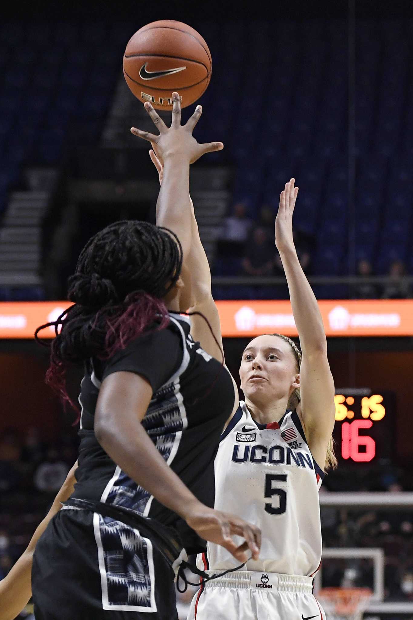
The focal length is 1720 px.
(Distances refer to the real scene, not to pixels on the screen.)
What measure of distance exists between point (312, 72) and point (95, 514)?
80.3ft

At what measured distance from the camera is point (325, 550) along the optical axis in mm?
11757

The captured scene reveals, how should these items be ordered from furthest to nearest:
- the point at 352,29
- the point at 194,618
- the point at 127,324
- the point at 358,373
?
the point at 352,29 → the point at 358,373 → the point at 194,618 → the point at 127,324

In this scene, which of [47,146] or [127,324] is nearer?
[127,324]

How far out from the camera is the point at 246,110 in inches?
1038

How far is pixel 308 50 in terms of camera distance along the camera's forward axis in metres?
27.9

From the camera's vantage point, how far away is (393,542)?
16.1 meters

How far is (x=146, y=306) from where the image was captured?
326 cm

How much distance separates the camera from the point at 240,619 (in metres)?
5.20

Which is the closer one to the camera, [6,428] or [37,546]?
[37,546]

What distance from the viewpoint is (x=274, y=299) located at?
18.1 meters

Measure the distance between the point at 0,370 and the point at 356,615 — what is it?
16.0 m

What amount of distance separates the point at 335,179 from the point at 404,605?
1319 centimetres

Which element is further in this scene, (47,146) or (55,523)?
(47,146)

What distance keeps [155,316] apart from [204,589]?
2.40m

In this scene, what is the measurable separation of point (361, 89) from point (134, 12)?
4.90 meters

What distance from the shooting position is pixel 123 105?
87.1 feet

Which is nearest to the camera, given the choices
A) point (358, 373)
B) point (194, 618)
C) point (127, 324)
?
point (127, 324)

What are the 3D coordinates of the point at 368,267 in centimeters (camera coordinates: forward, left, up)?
(1900, -179, 47)

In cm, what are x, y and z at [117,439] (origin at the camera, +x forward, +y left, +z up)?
(293, 15, -22)

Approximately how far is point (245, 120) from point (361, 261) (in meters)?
6.24

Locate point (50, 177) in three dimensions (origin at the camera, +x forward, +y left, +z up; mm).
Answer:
(24376, 2215, 1884)

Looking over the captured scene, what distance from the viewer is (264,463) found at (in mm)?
5430
